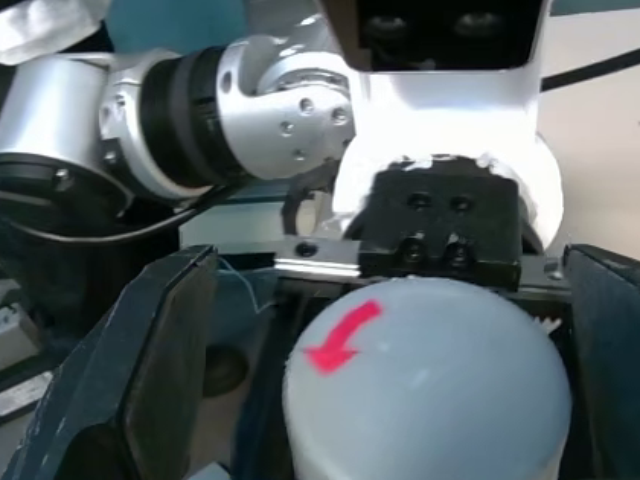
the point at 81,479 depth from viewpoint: 7 cm.
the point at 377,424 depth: 10 cm.
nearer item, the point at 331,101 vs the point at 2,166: The point at 331,101.
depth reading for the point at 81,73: 27 cm.
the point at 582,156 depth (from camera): 42 cm.
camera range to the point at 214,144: 24 cm.
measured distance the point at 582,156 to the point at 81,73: 33 cm.
